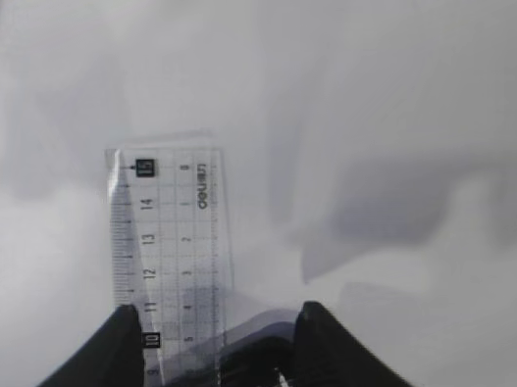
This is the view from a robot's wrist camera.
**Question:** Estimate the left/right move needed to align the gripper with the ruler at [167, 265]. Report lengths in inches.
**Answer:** 0.6 to the left

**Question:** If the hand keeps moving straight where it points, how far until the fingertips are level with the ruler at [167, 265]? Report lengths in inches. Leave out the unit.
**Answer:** 1.0

